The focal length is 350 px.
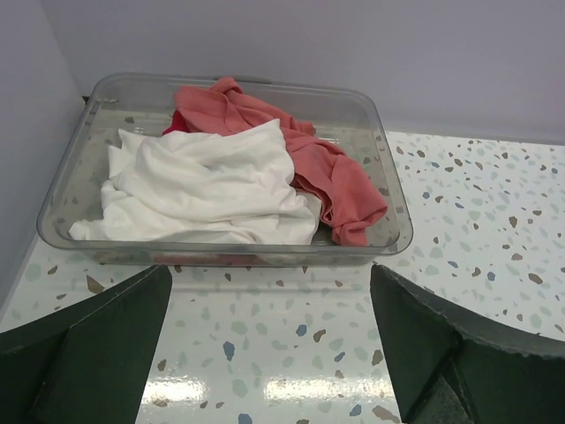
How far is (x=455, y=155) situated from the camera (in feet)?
2.099

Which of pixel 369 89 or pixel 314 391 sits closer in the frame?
pixel 314 391

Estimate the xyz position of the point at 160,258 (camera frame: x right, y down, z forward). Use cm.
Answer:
(-15.6, 5.3, 41.9)

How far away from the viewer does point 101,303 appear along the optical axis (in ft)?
0.322

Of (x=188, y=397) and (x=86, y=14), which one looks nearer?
(x=188, y=397)

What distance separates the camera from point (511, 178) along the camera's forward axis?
62.1cm

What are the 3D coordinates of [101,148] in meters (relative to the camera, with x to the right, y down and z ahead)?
(-0.296, -0.104, 0.539)

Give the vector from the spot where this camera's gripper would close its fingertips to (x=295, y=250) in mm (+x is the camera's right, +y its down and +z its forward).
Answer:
(16, 14, 227)

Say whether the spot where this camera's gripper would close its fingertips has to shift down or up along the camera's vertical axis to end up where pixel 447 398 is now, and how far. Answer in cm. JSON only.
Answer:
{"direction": "down", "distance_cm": 1.9}

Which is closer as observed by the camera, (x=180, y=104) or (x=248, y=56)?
(x=180, y=104)

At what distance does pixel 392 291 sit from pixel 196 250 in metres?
0.276

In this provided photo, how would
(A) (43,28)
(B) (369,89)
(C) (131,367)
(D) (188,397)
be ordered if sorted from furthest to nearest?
(B) (369,89) > (A) (43,28) > (D) (188,397) > (C) (131,367)

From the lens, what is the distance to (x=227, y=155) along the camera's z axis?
1.387ft

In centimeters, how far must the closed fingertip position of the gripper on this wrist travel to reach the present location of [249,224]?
25.6

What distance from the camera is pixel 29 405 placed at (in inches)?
2.60

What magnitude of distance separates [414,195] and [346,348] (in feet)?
0.931

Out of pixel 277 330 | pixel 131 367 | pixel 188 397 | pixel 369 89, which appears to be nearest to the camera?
pixel 131 367

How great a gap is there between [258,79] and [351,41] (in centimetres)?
15.9

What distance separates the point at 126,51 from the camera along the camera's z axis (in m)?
0.539

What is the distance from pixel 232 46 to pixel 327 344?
45.9cm

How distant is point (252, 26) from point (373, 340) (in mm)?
475

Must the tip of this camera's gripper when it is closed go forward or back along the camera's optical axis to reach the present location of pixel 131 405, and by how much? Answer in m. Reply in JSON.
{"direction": "back", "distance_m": 0.038}

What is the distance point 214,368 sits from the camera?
381 mm

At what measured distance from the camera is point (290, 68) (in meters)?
0.572

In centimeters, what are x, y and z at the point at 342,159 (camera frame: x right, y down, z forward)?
(7.9, -8.1, 50.3)

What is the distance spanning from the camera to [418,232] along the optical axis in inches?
20.66

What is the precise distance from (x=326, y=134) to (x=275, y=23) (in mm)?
197
